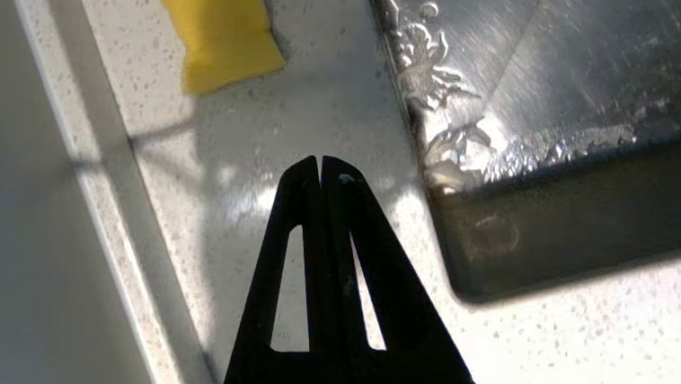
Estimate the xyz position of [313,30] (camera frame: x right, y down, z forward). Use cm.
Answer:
(-1.6, -8.9, 32.1)

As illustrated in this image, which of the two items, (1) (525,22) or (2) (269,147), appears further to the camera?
(1) (525,22)

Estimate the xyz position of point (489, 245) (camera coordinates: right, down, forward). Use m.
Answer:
(0.103, 0.037, 0.427)

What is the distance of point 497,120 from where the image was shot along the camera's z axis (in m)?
0.541

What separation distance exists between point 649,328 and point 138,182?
0.988ft

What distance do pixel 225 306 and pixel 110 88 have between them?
148mm

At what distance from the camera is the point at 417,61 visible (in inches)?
21.02

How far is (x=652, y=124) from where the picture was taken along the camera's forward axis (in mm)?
532

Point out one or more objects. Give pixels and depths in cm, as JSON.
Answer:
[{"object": "desk", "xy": [273, 133], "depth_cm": 33.0}]

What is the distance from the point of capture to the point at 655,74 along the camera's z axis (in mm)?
529

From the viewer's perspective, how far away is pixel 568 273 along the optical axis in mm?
348

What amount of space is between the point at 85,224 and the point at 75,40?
0.343 ft

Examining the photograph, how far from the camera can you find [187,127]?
13.14 inches

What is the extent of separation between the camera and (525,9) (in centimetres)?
52.3

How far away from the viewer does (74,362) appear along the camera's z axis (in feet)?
0.837

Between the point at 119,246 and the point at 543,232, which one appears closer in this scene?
the point at 119,246

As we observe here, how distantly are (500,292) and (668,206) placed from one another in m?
0.142
